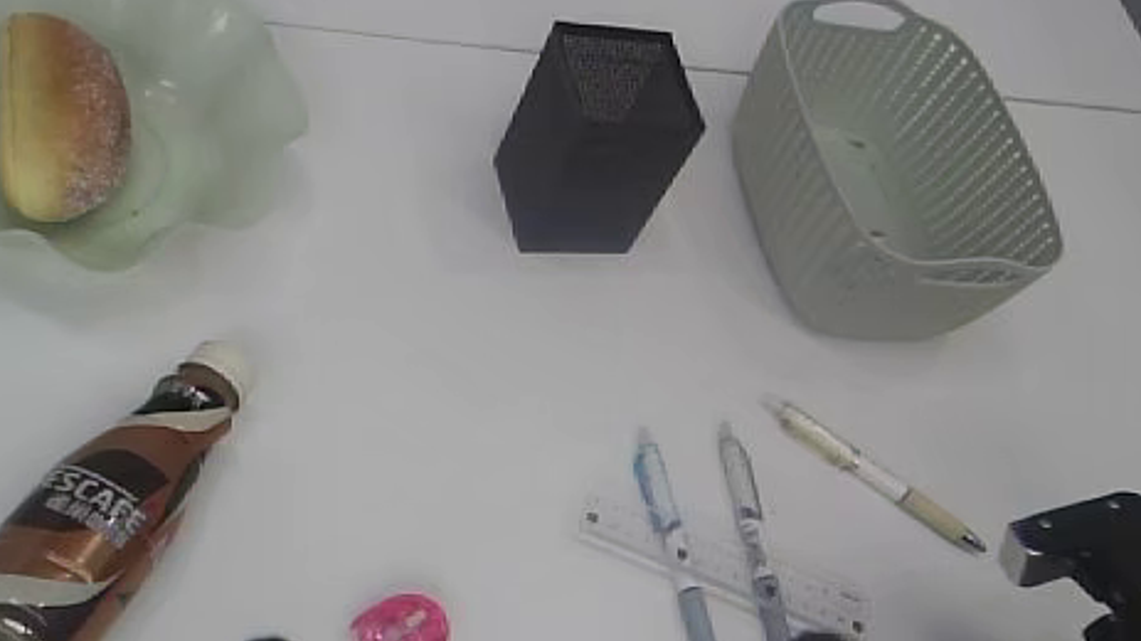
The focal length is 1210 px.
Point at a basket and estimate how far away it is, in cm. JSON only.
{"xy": [895, 195], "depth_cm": 82.9}
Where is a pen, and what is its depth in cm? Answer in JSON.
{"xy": [841, 454], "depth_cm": 68.5}
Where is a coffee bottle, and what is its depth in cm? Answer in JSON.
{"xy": [67, 560], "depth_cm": 46.6}
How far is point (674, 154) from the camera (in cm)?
64.9
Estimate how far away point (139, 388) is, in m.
0.575
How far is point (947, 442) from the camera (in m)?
0.727
